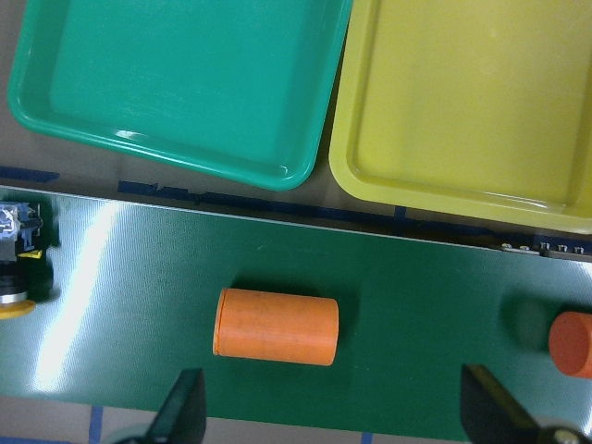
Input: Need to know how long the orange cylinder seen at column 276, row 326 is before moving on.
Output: 81 millimetres
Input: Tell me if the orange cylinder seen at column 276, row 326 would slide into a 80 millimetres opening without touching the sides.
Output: Yes
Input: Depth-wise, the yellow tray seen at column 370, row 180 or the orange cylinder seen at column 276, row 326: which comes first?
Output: The orange cylinder
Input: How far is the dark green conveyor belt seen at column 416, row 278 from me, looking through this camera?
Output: 320 millimetres
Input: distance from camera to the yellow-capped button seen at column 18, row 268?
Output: 294 millimetres
